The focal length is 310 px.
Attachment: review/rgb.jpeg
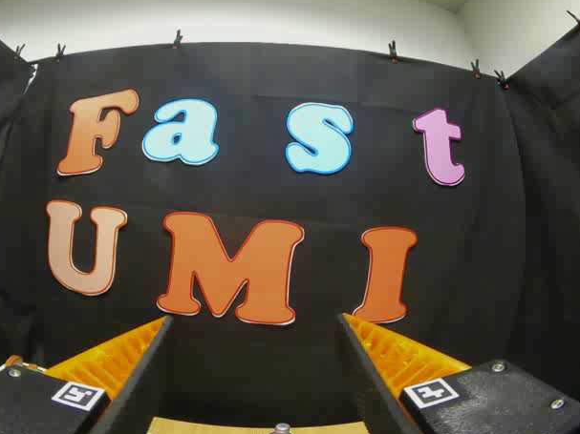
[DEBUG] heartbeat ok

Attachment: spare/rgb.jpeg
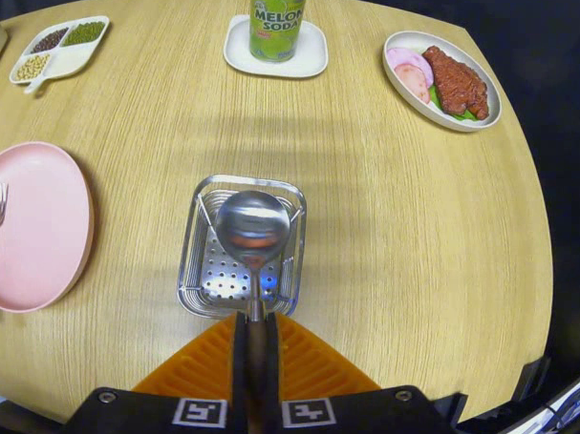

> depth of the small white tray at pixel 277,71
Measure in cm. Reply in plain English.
Somewhere near 34.3 cm.
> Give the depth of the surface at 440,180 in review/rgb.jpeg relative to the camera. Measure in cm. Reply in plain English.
Around 83.6 cm.
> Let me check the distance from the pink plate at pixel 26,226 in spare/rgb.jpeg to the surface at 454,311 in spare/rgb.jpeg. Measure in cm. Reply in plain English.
It's about 46.8 cm.
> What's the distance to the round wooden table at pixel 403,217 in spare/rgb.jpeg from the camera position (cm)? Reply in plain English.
31.1 cm from the camera.
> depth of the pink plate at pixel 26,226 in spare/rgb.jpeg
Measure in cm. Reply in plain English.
Depth: 24.9 cm.
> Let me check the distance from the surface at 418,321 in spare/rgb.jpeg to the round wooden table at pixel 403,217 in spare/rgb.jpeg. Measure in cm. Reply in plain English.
12.5 cm or so.
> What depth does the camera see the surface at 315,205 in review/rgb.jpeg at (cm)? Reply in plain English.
About 79.4 cm.
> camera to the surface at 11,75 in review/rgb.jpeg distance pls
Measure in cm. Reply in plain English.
Depth: 69.8 cm.
